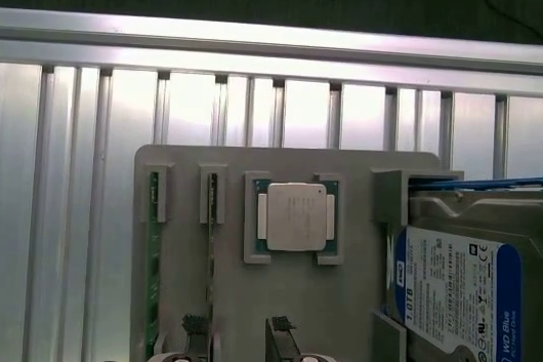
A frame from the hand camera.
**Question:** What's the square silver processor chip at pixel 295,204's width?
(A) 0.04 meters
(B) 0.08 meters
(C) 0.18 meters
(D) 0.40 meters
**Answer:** (A)

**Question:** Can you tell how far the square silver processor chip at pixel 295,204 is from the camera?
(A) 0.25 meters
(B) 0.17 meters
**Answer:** (A)

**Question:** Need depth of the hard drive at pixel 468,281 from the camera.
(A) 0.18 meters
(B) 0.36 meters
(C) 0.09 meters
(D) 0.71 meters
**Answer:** (A)

